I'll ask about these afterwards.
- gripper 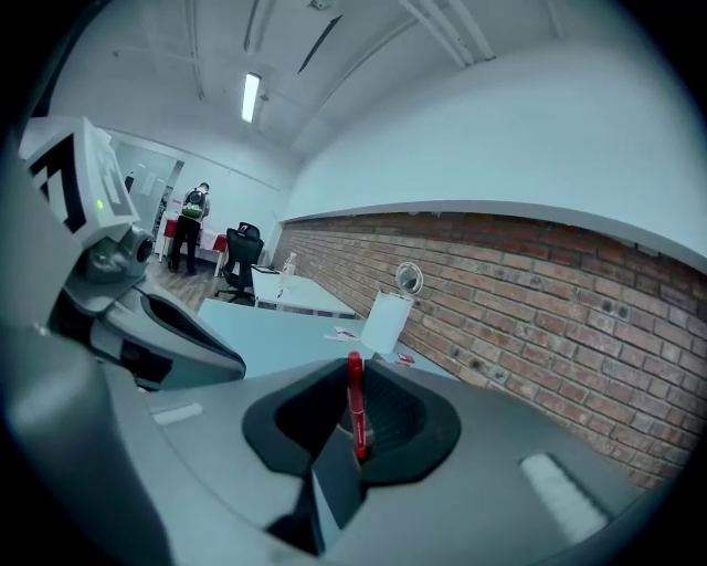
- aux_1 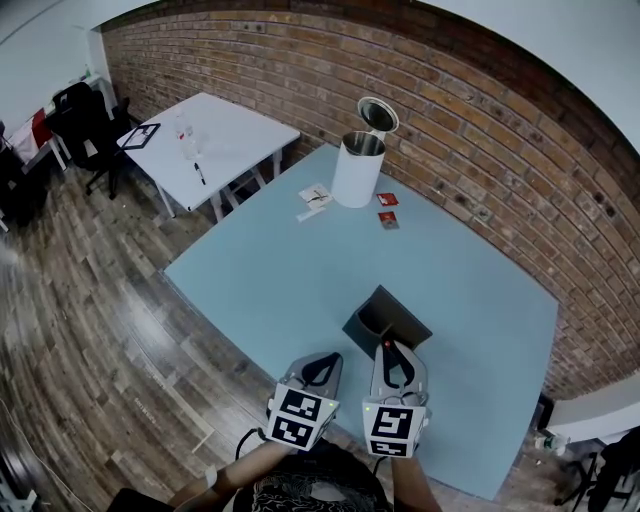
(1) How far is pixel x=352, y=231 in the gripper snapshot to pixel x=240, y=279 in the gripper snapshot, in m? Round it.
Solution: 1.4
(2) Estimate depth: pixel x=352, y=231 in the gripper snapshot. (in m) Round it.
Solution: 1.3
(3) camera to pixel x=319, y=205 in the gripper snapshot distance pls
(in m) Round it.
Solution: 1.6
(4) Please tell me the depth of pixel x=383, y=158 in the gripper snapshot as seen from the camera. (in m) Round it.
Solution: 1.0
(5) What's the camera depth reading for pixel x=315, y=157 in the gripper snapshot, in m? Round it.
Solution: 2.5
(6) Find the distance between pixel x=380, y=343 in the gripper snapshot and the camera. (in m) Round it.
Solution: 0.6
